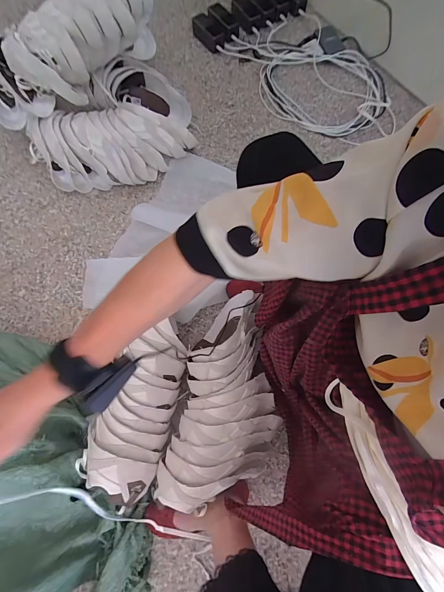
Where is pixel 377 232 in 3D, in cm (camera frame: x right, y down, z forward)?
(11.2, -4.5, 20.7)

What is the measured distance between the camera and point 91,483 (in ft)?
1.702

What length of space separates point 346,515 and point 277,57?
1318 millimetres

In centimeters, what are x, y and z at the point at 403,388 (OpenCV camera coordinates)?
(15.1, 7.8, 22.8)

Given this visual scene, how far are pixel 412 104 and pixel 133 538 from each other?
145.4cm

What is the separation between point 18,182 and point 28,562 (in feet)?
3.096

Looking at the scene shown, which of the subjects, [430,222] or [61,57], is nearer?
[430,222]

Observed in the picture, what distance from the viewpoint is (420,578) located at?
264mm

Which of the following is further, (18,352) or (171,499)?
(18,352)

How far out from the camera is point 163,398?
58.8 centimetres

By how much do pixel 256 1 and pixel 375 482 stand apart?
4.854 ft

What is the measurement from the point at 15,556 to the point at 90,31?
1100mm

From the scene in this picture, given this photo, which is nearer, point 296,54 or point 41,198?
point 41,198

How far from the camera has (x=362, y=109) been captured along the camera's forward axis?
0.989 m

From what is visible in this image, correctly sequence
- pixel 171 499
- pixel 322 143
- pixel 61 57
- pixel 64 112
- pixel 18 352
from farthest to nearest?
1. pixel 322 143
2. pixel 64 112
3. pixel 61 57
4. pixel 18 352
5. pixel 171 499

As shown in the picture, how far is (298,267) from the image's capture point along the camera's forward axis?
0.811 ft

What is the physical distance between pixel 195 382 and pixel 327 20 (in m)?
1.307

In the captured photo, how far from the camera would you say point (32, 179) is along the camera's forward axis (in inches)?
35.69

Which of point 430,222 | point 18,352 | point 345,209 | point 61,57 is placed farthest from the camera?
point 61,57

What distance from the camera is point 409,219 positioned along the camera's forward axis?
187 mm

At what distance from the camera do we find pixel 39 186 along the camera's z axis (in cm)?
90.2

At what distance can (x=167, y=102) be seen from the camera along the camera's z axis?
92.7cm

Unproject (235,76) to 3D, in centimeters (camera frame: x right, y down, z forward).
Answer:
(4.9, -75.0, 106.1)
